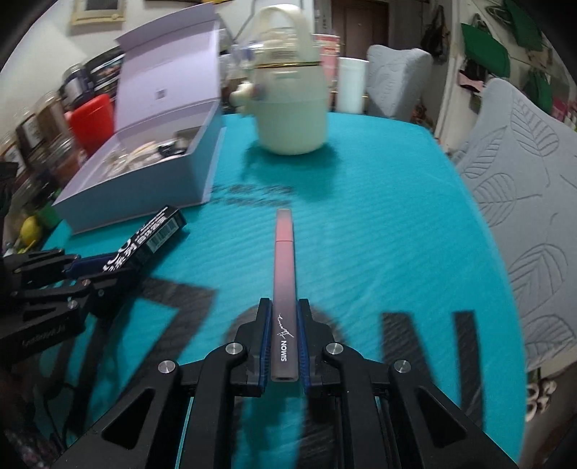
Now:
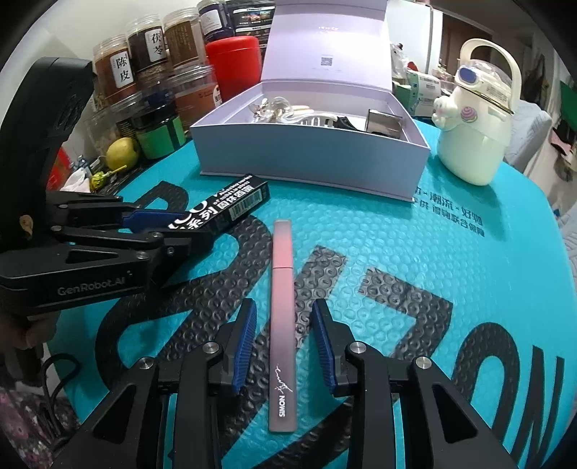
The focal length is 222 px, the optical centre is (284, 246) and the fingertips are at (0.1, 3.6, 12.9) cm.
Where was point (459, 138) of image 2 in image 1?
[262, 118]
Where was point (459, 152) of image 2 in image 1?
[267, 130]
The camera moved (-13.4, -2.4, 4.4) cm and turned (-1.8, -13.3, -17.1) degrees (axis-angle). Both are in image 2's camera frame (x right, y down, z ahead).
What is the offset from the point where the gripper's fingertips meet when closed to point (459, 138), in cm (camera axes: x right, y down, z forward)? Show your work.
Same point in image 1: (262, 118)
Lens distortion: too large to triangulate
Depth ~ 17.6 cm
Right of the camera ~ 20.5 cm
Down from the camera ~ -12.6 cm
From the fingertips = (right, down, depth) - fingertips = (20.5, -12.6, 17.6) - (0.1, 3.6, 12.9) = (20.4, -16.2, 4.7) cm
Would the fingertips close on that exact spot? no
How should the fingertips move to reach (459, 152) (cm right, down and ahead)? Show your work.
Same point in image 1: (267, 130)
Lens distortion: too large to triangulate
Depth ~ 18.4 cm
Right of the camera ~ 20.9 cm
Down from the camera ~ -11.2 cm
From the fingertips = (right, down, depth) - fingertips = (20.9, -11.2, 18.4) - (0.1, 3.6, 12.9) = (20.8, -14.8, 5.5) cm
Would the fingertips close on that exact spot? no
